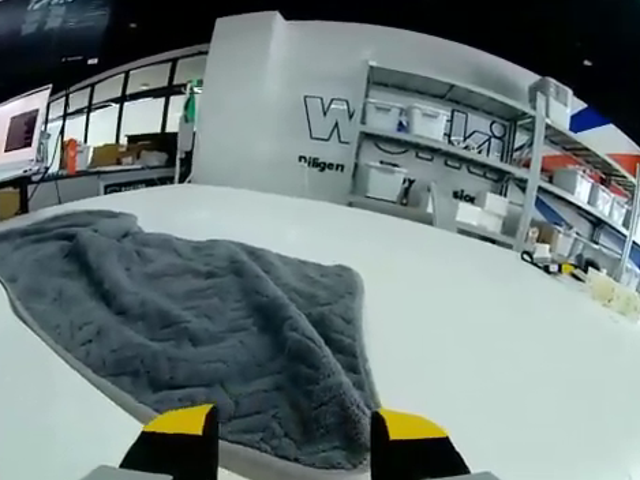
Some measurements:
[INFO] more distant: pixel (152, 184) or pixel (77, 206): Pixel (152, 184).
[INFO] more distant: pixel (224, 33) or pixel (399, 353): Pixel (224, 33).
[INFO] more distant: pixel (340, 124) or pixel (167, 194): Pixel (340, 124).
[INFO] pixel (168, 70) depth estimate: 10.4 ft.
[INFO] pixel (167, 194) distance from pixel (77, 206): 1.1 ft.
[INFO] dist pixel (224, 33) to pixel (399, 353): 11.5 ft.
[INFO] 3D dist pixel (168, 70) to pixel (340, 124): 8.9 ft.
